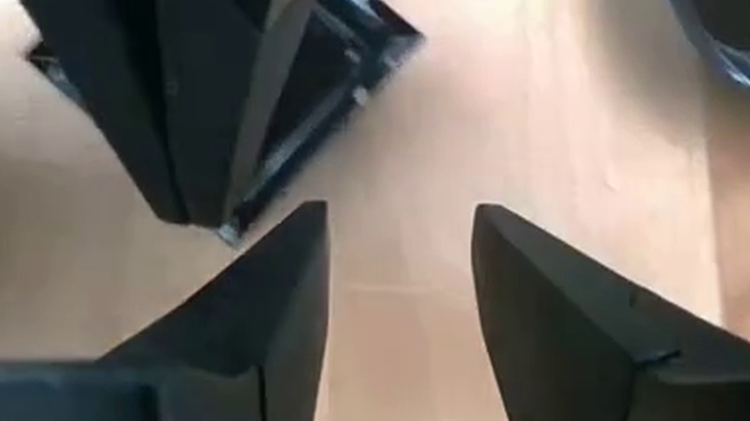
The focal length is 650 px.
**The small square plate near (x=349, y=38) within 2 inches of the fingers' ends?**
No

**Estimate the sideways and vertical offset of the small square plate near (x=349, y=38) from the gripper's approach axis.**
Left 0.3 inches; up 0.8 inches

